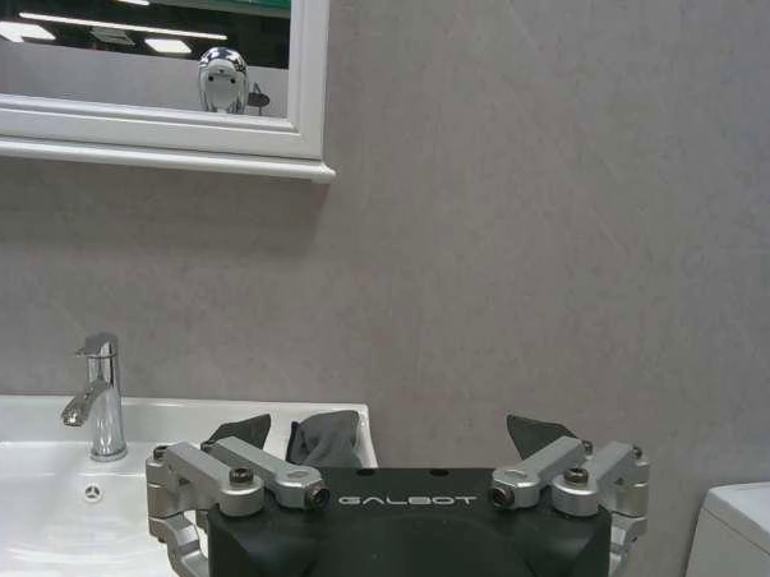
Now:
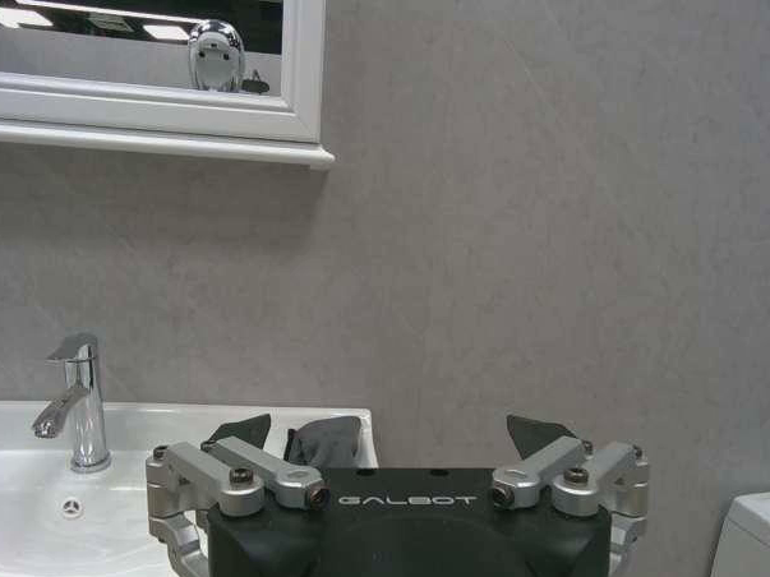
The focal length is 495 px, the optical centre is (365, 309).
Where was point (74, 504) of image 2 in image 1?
[95, 490]
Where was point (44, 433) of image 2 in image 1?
[72, 421]
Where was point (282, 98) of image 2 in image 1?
[288, 120]
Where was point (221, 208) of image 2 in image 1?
[230, 218]
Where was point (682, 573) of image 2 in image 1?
[662, 562]
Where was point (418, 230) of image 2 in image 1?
[411, 238]
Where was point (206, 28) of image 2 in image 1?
[215, 55]
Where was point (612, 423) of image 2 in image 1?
[594, 418]
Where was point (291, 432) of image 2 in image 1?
[294, 424]
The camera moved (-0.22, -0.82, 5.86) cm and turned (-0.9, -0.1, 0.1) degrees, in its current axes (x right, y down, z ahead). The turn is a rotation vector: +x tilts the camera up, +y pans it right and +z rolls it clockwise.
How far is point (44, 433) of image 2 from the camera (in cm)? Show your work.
Same point in image 1: (72, 421)
Lens distortion: small
Without the rotation = (72, 421) rotated by (0.9, 0.1, -0.1) degrees = (74, 413)
Disparity in x = 74 - 44 = 30 px
Pixels from centre = 74 - 365 = -291 px
Depth = (focal length * move right - pixels from centre * move ahead) / disparity = (495 * (-0.22) - (-291) * 5.86) / 30 = (-108.9 - (-1705.26)) / 30 = 1596.36 / 30 = 53.2 cm
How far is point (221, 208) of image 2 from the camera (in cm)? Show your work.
Same point in image 1: (230, 218)
Lens distortion: small
Without the rotation = (230, 218) rotated by (0.9, 0.1, -0.1) degrees = (230, 210)
Disparity in x = 230 - 221 = 9 px, too small to triangulate
Depth by eye ~ 67.8 cm
